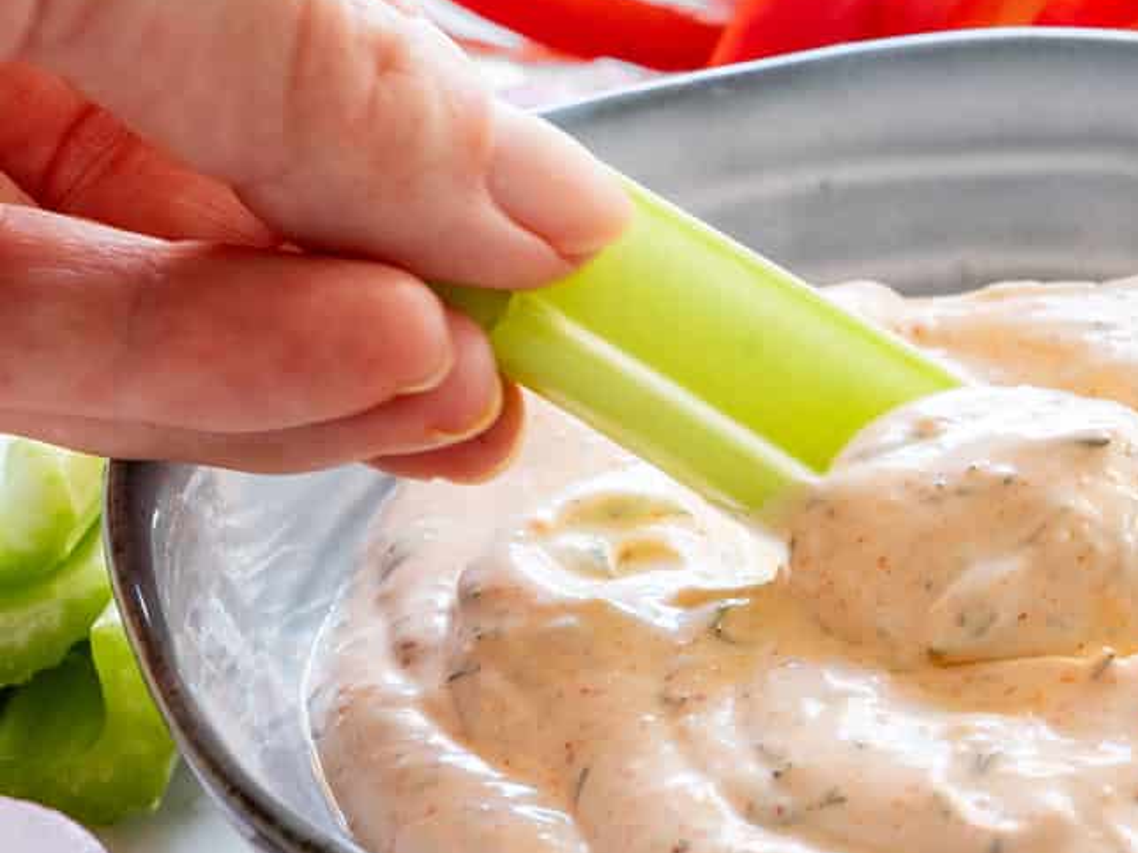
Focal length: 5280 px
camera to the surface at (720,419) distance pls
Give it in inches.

About 15.8 in.

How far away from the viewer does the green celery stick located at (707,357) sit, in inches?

About 15.7 in.

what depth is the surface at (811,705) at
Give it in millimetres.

About 387 mm.

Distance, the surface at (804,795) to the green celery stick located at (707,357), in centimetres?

About 4.0 cm.

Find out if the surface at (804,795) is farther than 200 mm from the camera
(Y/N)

Y.

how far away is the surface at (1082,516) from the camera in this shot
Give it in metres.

About 0.391 m.

